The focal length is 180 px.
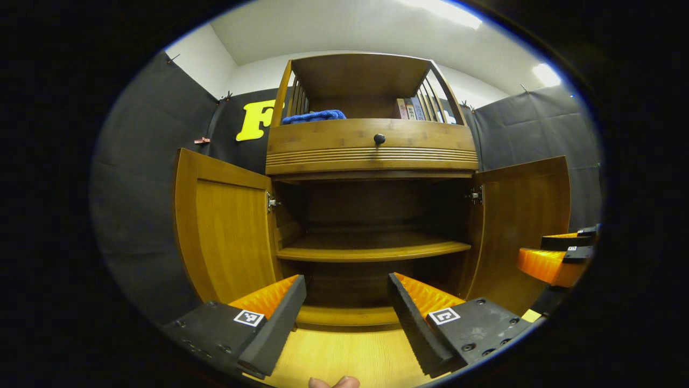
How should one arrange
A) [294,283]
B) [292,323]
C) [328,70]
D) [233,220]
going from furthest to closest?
[328,70] → [233,220] → [294,283] → [292,323]

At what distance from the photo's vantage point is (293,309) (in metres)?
0.100

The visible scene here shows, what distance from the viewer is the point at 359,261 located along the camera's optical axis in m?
0.382

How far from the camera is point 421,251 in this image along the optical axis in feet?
1.256

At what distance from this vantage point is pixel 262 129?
2.766 ft

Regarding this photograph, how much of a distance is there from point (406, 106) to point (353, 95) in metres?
0.315

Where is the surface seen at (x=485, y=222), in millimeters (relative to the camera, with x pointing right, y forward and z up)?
(350, 313, -74)

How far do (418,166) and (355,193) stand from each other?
15.34 inches

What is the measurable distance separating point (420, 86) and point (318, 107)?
553mm

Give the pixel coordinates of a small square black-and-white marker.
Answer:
[249,317]

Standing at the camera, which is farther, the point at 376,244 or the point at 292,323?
the point at 376,244

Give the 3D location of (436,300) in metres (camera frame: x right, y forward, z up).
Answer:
(0.062, 0.083, -0.079)

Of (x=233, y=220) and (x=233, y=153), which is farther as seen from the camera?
(x=233, y=153)

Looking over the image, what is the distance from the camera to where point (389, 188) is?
0.732 m

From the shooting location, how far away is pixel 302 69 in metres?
0.530

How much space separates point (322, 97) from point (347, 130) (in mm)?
590

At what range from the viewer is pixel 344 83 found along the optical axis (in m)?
0.667

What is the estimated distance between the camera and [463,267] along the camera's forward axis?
15.12 inches
